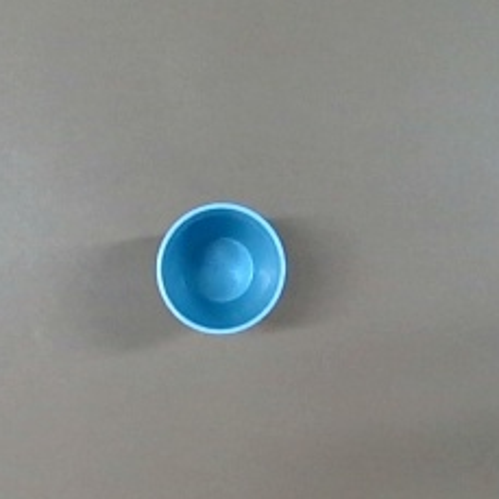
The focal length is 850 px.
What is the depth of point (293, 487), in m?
0.635
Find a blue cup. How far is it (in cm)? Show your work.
Location: (223, 264)
Opposite edges: (205, 205), (237, 332)
Apparent size = sqrt((237 - 205)**2 + (332 - 205)**2) = 131 px
Actual size ~ 8.6 cm
Distance = focal length * actual size / apparent size = 850 * 8.6 / 131 = 55.8 cm
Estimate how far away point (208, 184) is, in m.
0.607
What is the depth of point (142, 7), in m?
0.591
